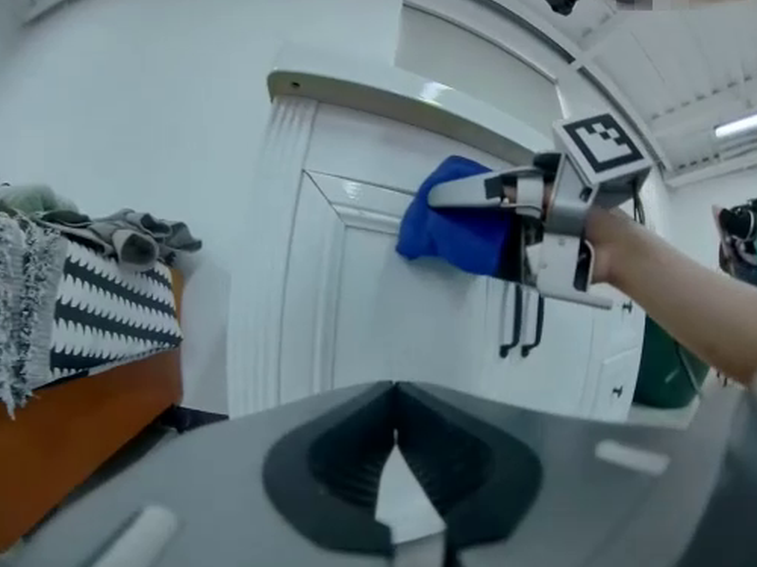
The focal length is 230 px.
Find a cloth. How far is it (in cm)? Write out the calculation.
Position in the image: (451, 218)
Edge pixels: (412, 203), (509, 227)
Span in the image = sqrt((509 - 412)**2 + (227 - 203)**2) = 100 px
Actual span ~ 9.4 cm
Depth = focal length * actual span / span in the image = 230 * 9.4 / 100 = 21.6 cm
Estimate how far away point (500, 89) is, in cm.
121.3
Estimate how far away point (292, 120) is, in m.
0.209
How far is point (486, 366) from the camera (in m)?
0.267
